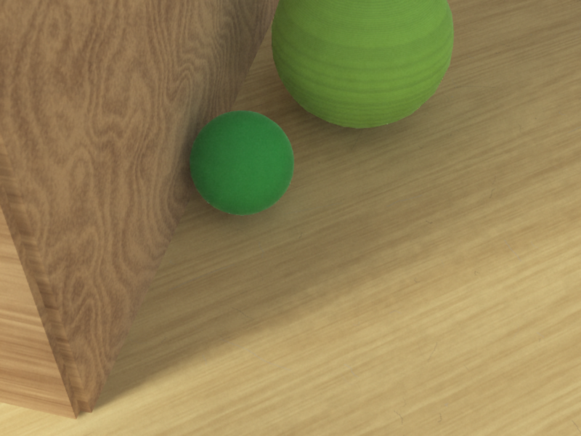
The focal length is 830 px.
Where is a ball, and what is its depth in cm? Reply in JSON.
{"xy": [242, 163], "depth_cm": 31.8}
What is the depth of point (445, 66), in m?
0.360
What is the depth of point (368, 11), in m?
0.333
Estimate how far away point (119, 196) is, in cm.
27.3
